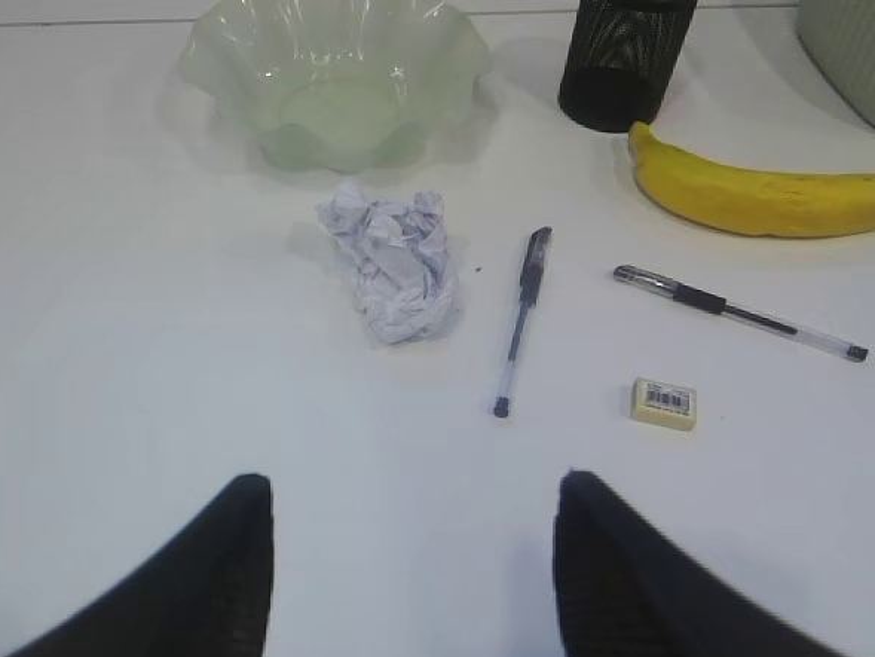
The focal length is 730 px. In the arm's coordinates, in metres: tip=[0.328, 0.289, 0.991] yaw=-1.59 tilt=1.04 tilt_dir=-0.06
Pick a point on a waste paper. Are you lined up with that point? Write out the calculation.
Waste paper: at (392, 260)
Going straight down, the gripper lands: below the picture
Gap right in the picture: about 0.003 m
Gap up in the picture: about 0.243 m
Picture right, in the arm's axes = (cos(yaw), sin(yaw)) = (cos(-1.59), sin(-1.59)) = (-0.019, -1.000)
Picture up, in the arm's axes = (-sin(yaw), cos(yaw)) = (1.000, -0.019)
Move = gap right * picture right + gap up * picture up = 0.003 * (-0.019, -1.000) + 0.243 * (1.000, -0.019) = (0.243, -0.008) m
Target = tip + move = (0.328, 0.289) + (0.243, -0.008) = (0.571, 0.281) m
Length of the move = sqrt(0.243^2 + (-0.008)^2) = 0.243 m
Lined up (within 0.02 m)? 0.243 >= 0.02, so no
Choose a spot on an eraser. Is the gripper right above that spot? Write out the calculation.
Eraser: at (664, 402)
Going straight down, the gripper lands: below the picture
Gap right in the picture: about 0.154 m
Gap up in the picture: about 0.169 m
Picture right, in the arm's axes = (cos(yaw), sin(yaw)) = (cos(-1.59), sin(-1.59)) = (-0.019, -1.000)
Picture up, in the arm's axes = (-sin(yaw), cos(yaw)) = (1.000, -0.019)
Move = gap right * picture right + gap up * picture up = 0.154 * (-0.019, -1.000) + 0.169 * (1.000, -0.019) = (0.166, -0.157) m
Target = tip + move = (0.328, 0.289) + (0.166, -0.157) = (0.494, 0.132) m
Length of the move = sqrt(0.166^2 + (-0.157)^2) = 0.228 m
Lined up (within 0.02 m)? 0.228 >= 0.02, so no
